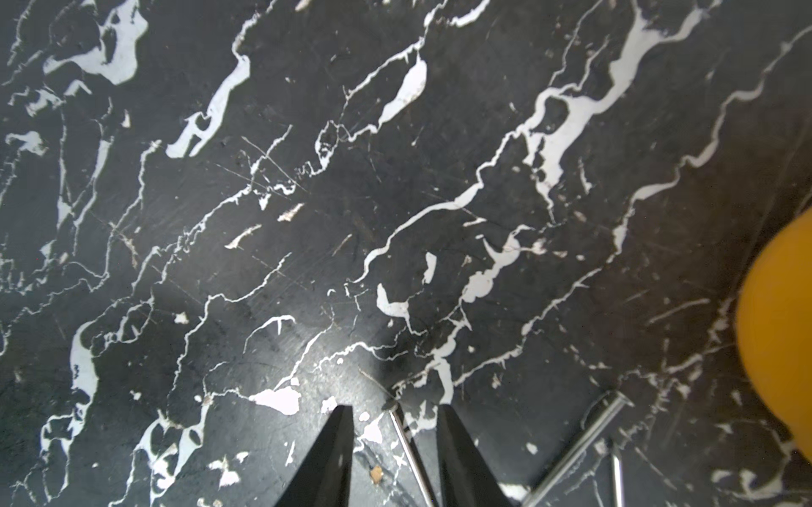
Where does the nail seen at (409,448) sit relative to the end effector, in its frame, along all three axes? right by 0.005 m, down by 0.030 m, forward by 0.009 m
